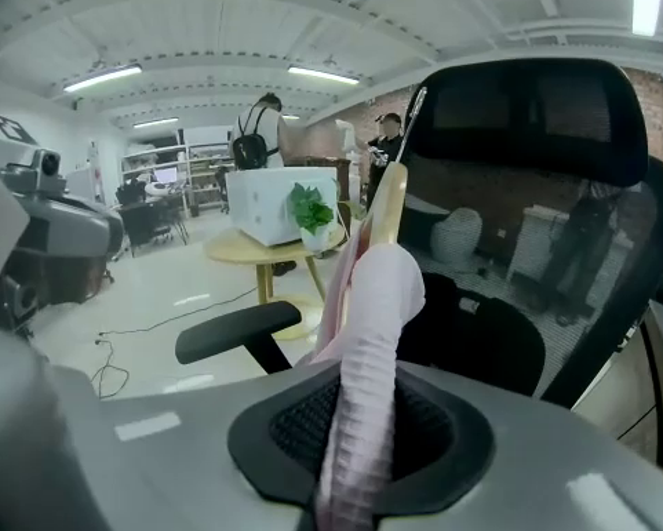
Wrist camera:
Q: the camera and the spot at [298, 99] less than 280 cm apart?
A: no
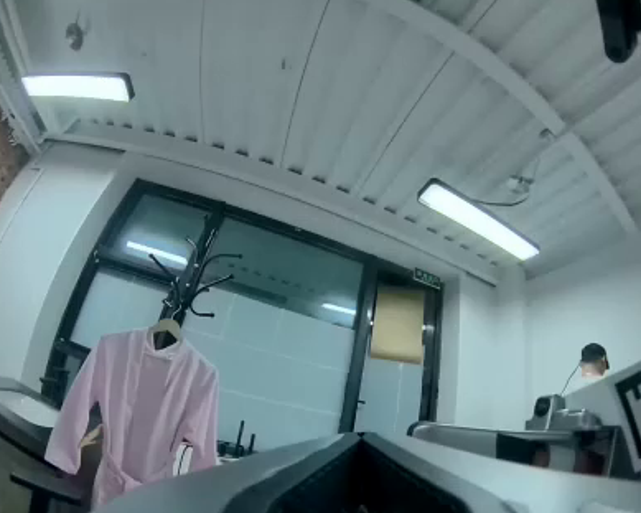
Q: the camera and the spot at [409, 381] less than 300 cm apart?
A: yes
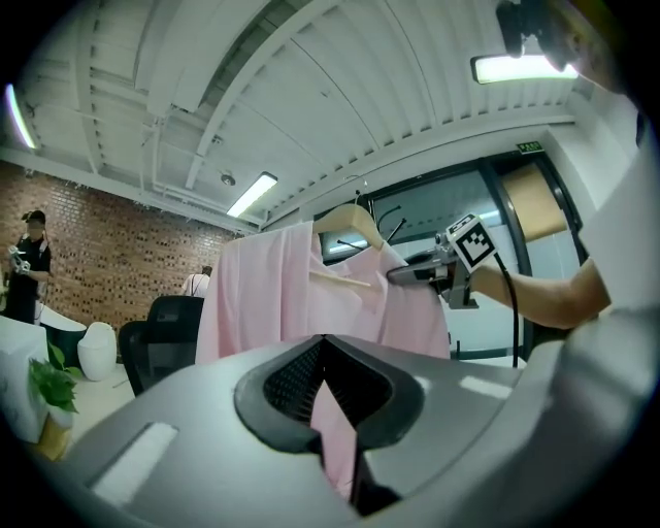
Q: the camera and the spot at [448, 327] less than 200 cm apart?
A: yes
